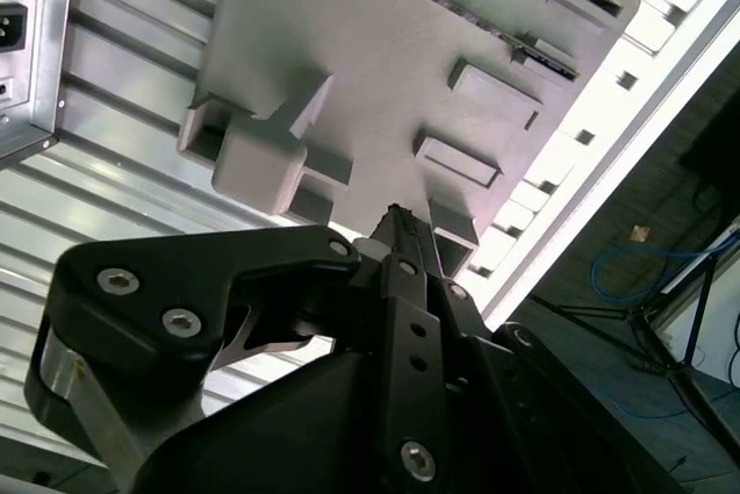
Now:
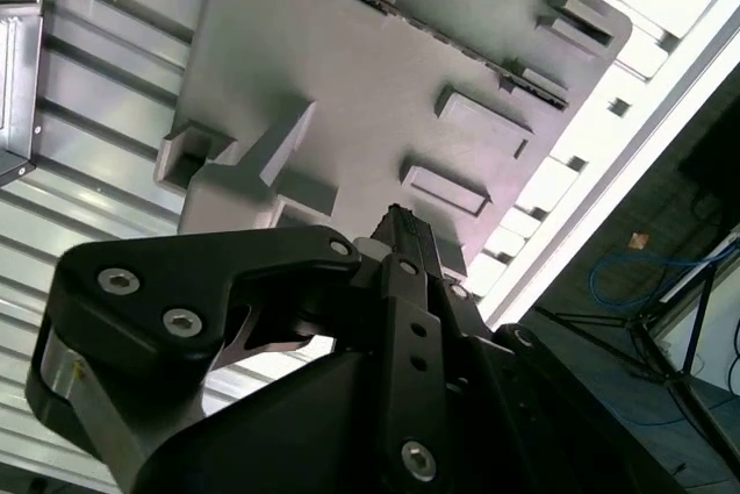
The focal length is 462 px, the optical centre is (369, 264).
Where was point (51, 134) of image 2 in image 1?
[74, 108]
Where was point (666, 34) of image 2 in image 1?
[673, 8]
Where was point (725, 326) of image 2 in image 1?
[725, 318]
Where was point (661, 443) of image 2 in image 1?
[662, 436]
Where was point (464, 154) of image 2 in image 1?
[476, 126]
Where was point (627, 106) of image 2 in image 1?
[635, 79]
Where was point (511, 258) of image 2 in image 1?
[520, 232]
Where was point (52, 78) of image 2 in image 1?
[77, 52]
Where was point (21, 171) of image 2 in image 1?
[45, 144]
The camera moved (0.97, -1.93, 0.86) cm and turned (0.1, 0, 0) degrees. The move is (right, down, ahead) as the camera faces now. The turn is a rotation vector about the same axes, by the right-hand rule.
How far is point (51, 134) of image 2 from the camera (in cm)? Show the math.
Match in image 1: (74, 108)
Lens distortion: small
Without the rotation = (74, 108) rotated by (-0.1, 0, 0) degrees = (74, 109)
Shift in y = 109 - 134 = -25 px
Pixels from centre = 109 - 264 = -155 px
Depth = (focal length * move down - pixels from centre * move ahead) / shift = (462 * (-1.93) - (-155) * 0.86) / (-25) = (-891.66 - (-133.3)) / (-25) = -758.36 / (-25) = 30.3 cm
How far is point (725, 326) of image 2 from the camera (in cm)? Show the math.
Match in image 1: (725, 318)
Lens distortion: small
Without the rotation = (725, 318) rotated by (-0.1, 0, 0) degrees = (725, 319)
Shift in y = 319 - 326 = -7 px, too small to triangulate
Depth ~ 120.9 cm
